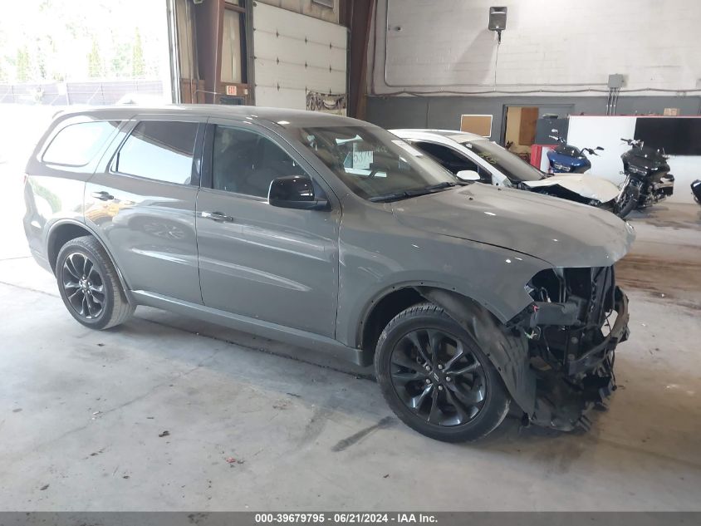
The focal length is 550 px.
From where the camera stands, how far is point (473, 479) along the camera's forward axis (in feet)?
8.29

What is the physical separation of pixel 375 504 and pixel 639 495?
46.2 inches

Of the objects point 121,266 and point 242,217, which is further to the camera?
point 121,266

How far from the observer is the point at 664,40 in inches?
471

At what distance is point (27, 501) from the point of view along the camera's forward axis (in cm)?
235

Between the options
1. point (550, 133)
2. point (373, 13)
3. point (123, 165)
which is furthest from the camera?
point (373, 13)

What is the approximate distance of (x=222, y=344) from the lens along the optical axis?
4.00m

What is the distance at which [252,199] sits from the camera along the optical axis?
10.4ft

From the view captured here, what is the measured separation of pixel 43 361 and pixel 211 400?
4.45 ft

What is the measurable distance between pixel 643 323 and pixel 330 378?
2.68m

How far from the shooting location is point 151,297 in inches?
149

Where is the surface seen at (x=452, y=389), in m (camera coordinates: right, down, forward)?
(0.51, 0.63, 2.73)

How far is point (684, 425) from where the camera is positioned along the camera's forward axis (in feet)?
9.74

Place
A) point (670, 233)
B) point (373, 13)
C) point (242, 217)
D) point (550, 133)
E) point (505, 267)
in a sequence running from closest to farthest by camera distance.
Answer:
point (505, 267)
point (242, 217)
point (670, 233)
point (550, 133)
point (373, 13)

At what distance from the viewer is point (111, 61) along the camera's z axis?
1043cm

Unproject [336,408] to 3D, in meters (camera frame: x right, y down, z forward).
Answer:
(-0.08, 0.84, 3.15)

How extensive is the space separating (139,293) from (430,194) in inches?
85.0

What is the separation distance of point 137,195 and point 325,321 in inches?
62.4

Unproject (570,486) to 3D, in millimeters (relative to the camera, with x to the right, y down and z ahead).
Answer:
(997, 1015, 2479)

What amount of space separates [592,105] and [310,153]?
39.0 ft

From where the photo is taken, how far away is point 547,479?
8.32 ft

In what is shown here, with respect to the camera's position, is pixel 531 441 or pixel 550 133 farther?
pixel 550 133

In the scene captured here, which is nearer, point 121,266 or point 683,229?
point 121,266
